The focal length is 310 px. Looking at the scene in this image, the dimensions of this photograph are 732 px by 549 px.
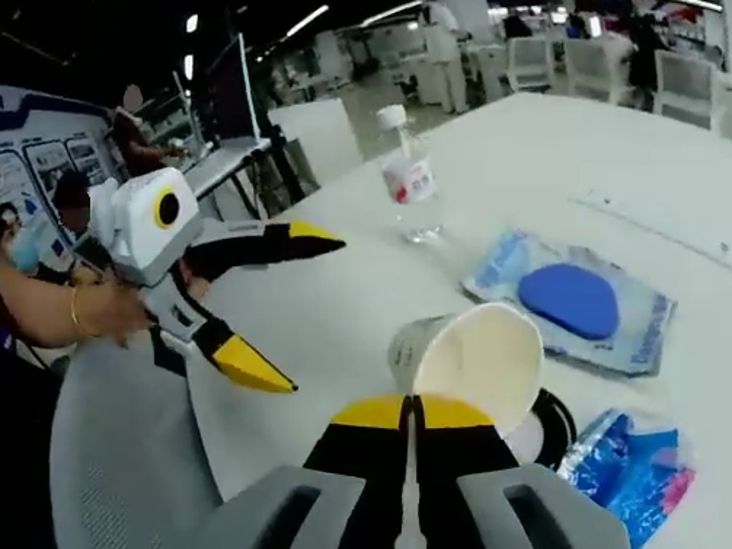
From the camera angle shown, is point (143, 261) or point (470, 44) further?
point (470, 44)

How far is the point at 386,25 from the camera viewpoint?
419.2cm

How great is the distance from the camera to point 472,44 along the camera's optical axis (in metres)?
2.705

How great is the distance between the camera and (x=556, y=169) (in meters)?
0.429

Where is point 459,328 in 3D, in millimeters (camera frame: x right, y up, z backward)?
(43, -26, -138)

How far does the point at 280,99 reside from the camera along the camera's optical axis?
16.413 ft

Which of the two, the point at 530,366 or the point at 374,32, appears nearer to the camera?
the point at 530,366

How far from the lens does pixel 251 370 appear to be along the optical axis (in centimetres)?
16.2

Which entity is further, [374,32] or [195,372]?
[374,32]

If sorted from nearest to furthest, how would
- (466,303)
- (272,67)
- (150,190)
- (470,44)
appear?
(150,190) < (466,303) < (470,44) < (272,67)

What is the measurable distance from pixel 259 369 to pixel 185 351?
2.28 inches

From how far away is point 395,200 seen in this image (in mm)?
374

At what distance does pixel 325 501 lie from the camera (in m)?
0.050

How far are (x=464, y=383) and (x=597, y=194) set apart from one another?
1.313ft

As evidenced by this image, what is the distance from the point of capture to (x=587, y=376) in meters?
0.199

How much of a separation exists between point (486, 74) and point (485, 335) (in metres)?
3.619

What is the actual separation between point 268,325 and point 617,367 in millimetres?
388

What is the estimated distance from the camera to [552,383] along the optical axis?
21.0 cm

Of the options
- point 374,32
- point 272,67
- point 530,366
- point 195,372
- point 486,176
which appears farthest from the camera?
point 272,67

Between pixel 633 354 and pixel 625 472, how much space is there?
10.6cm

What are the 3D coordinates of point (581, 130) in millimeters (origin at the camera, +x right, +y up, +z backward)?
(480, 326, -515)

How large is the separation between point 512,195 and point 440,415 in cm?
41.4

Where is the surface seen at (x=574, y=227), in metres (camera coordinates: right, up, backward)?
(0.263, 0.057, -0.324)
